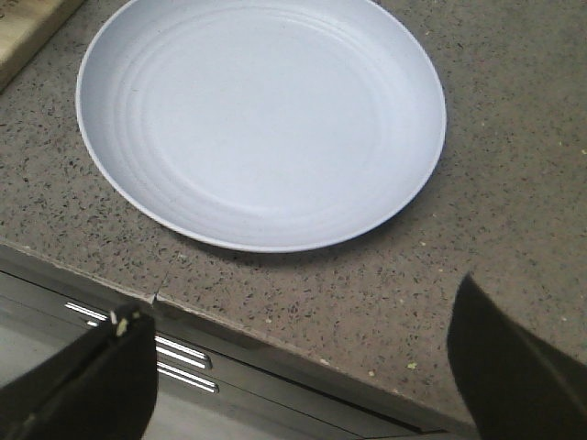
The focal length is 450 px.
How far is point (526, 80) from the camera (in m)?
0.352
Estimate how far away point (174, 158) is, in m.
0.282
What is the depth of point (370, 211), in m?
0.263
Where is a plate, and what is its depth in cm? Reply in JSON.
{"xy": [263, 126], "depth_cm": 30.2}
